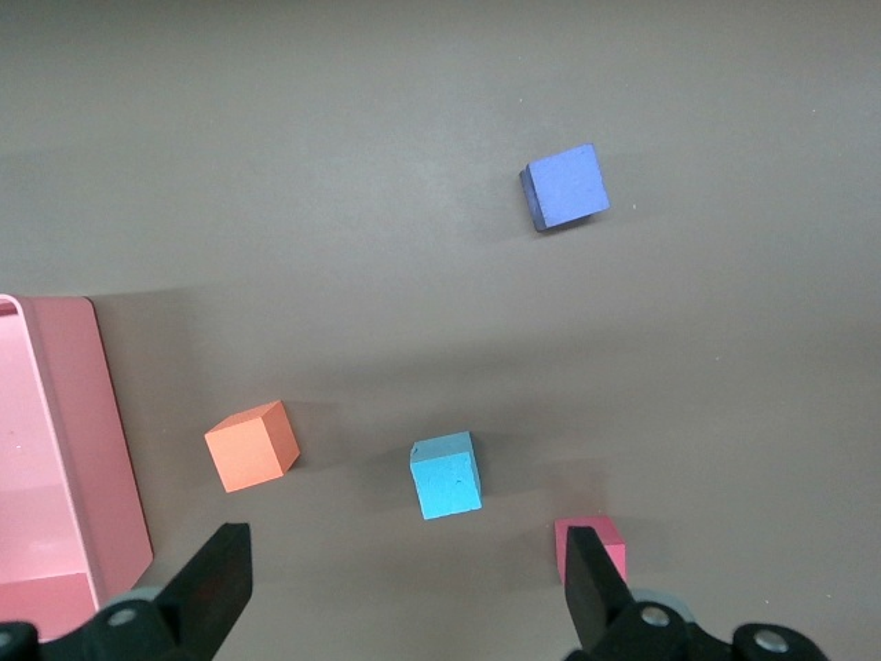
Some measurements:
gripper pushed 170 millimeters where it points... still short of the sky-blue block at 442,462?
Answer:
Yes.
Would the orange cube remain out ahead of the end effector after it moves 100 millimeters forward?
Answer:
Yes.
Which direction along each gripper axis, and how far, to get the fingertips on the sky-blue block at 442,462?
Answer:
8 millimeters right, 85 millimeters down and 331 millimeters forward.
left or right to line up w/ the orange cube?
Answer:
Left.
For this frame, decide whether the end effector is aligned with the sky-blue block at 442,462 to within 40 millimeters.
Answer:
No.
